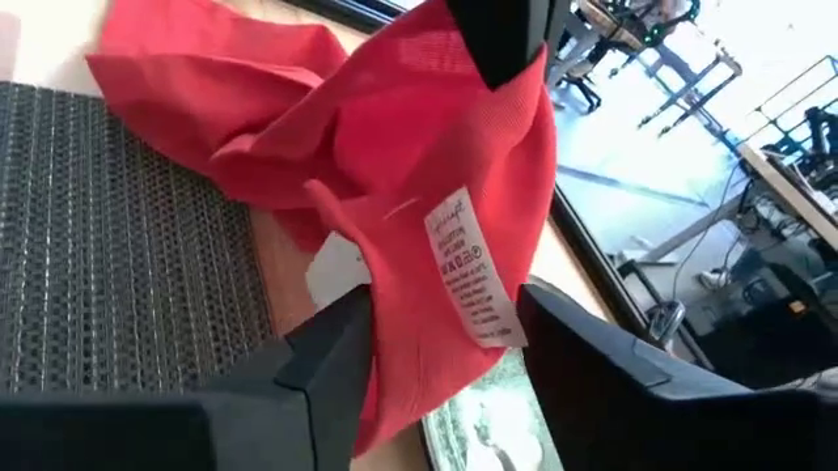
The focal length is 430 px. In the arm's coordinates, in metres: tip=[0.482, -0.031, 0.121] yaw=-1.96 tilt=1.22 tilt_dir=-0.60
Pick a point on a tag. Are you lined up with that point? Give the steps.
Tag: pixel (473, 267)
Where the gripper would land if lowered vertically: (459, 308)
Error right in the picture ≈ -0.005 m (measured in the arm's xy plane; from this camera angle, the point appears right of the landing spot)
Error up in the picture ≈ 0.001 m
Picture right, in the arm's axes = (cos(yaw), sin(yaw)) = (cos(-1.96), sin(-1.96)) = (-0.379, -0.925)
Picture up, in the arm's axes = (-sin(yaw), cos(yaw)) = (0.925, -0.379)
Move = error right * picture right + error up * picture up = -0.005 * (-0.379, -0.925) + 0.001 * (0.925, -0.379) = (0.003, 0.004) m
New position = tip + move = (0.482, -0.031) + (0.003, 0.004) = (0.485, -0.027) m
Distance to move = sqrt(0.003^2 + 0.004^2) = 0.005 m
Lined up (within 0.02 m)? 0.005 < 0.02, so yes
